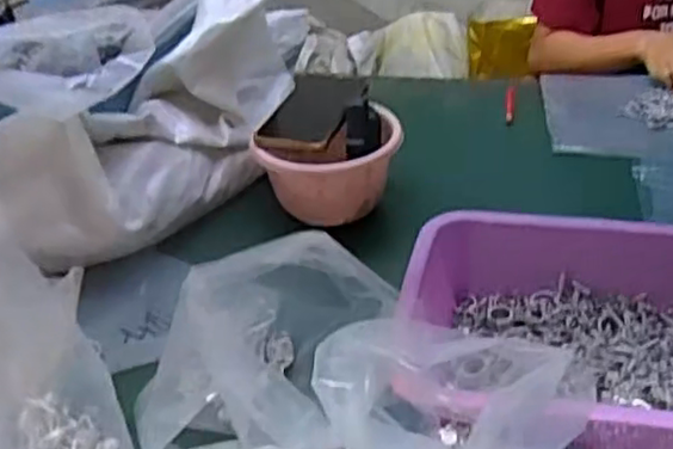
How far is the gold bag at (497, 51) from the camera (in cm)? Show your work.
Edges: (466, 31), (534, 31)
True size: about 13.2 cm
Apparent size = 534 - 466 = 68 px
Focal length: about 790 px
Depth = focal length * true size / apparent size = 790 * 13.2 / 68 = 153.4 cm
